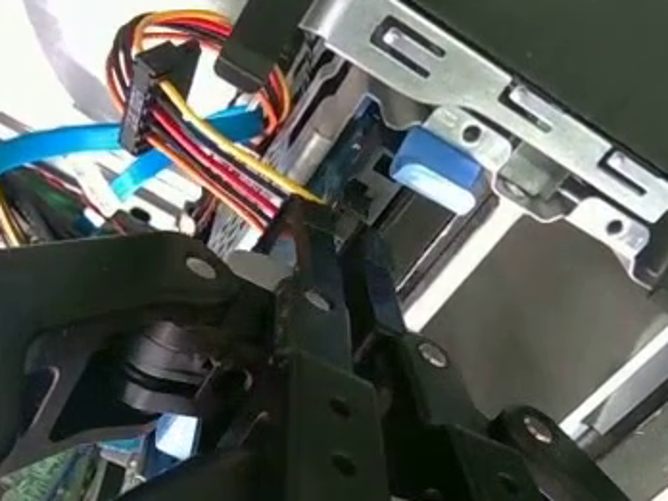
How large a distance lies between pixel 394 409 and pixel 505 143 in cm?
5.6

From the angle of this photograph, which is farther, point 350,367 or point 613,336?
point 613,336

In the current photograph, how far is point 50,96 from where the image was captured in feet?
0.986

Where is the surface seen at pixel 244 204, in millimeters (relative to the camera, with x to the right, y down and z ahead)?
(-18, -9, 157)

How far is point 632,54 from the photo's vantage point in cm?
12.3

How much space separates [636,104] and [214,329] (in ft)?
0.248

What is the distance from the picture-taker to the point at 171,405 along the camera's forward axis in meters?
0.106

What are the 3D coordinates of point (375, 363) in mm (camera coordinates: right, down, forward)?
(7, 19, 129)

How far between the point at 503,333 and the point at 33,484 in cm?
27.0

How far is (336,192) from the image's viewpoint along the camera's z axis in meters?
0.156

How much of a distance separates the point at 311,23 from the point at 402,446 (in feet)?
0.223

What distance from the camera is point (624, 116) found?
0.127 m

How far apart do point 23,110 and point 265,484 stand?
26.7 centimetres

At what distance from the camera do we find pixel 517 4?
0.119 m

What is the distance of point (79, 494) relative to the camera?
328 mm

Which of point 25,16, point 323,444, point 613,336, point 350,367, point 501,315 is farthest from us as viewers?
point 25,16

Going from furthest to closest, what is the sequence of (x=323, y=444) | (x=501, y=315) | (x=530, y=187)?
(x=501, y=315)
(x=530, y=187)
(x=323, y=444)

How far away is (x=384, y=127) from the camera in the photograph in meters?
0.151

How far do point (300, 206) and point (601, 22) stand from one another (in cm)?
6.1

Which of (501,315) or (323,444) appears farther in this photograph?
(501,315)

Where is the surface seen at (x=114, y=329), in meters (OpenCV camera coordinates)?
(-0.028, 0.010, 0.095)

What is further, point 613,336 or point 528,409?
point 613,336

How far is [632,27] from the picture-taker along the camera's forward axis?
0.396 ft
